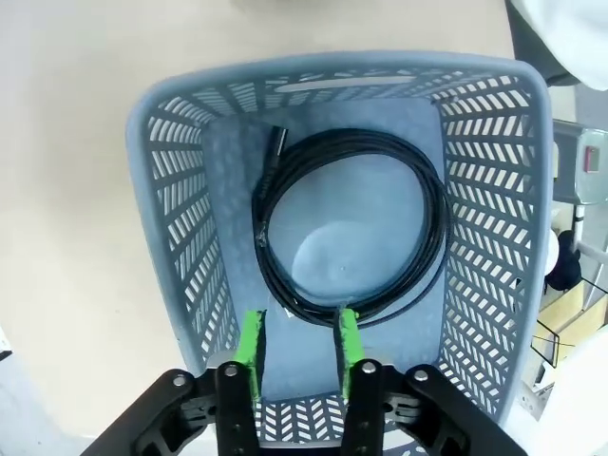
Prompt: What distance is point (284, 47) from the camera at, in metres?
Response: ~0.244 metres

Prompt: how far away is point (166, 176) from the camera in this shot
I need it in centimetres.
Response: ~16.6 centimetres

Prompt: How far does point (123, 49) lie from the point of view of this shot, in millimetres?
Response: ~227 millimetres

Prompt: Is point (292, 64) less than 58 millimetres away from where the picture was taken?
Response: No

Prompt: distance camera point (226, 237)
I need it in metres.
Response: ~0.279 metres

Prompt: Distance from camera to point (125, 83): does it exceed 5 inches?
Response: Yes

